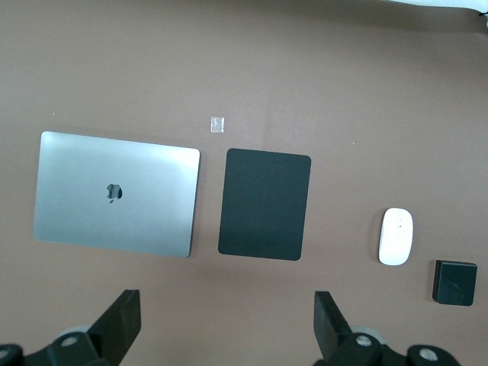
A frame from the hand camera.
Were the white mouse near x=397, y=229 swapped with the silver laptop near x=120, y=194, would the white mouse near x=397, y=229 move toward the right side of the frame?
No.
To slide the silver laptop near x=120, y=194 horizontally in the image until it touches the white mouse near x=397, y=229, which way does the silver laptop near x=120, y=194 move, right or left?
Right.
